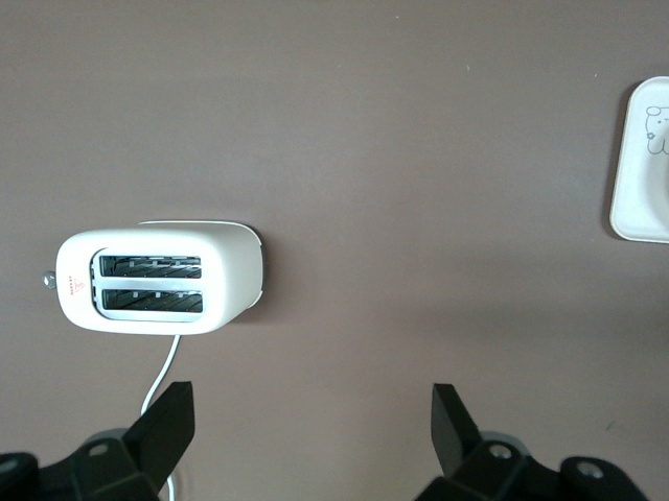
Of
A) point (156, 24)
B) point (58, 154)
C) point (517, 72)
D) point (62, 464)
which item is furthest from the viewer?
point (58, 154)

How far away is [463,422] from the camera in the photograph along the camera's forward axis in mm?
120

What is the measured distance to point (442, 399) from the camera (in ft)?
0.452

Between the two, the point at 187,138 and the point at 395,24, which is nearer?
the point at 395,24

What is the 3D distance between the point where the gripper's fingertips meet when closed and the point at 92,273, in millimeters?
442

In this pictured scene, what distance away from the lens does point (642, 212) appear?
0.565 metres

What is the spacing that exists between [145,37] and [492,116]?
527 millimetres

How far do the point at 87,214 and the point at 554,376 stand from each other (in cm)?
77.4

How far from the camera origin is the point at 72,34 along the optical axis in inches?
24.16

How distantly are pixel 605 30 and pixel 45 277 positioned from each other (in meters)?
0.922

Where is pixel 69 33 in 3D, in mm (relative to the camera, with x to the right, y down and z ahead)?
(-410, -338, 614)

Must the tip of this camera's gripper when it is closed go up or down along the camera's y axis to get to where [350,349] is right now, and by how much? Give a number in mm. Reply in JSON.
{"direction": "down", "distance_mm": 85}

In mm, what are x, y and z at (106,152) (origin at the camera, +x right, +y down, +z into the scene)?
(-364, -161, 632)

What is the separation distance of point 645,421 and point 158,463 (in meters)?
0.730

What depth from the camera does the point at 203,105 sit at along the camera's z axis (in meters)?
0.609

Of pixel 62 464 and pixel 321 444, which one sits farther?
pixel 321 444

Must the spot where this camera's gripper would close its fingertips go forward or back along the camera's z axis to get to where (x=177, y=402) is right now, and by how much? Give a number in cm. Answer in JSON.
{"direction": "back", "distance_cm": 2.6}

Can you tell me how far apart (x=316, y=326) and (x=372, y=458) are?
23.8 centimetres

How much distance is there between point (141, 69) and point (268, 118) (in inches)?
8.26

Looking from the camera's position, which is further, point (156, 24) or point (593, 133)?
point (156, 24)

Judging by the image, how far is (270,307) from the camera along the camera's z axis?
63.8 centimetres

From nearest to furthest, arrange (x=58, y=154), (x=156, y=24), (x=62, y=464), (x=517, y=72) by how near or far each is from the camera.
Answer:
(x=62, y=464) → (x=517, y=72) → (x=156, y=24) → (x=58, y=154)

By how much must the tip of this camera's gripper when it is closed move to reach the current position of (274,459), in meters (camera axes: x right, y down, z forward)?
(-0.095, 0.279, 0.505)

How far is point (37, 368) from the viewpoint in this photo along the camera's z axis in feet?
2.261

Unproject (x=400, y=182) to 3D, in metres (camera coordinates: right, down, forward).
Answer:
(0.093, -0.107, 0.596)

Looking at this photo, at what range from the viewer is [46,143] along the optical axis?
0.639m

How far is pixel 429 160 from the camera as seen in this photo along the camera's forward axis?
23.16 inches
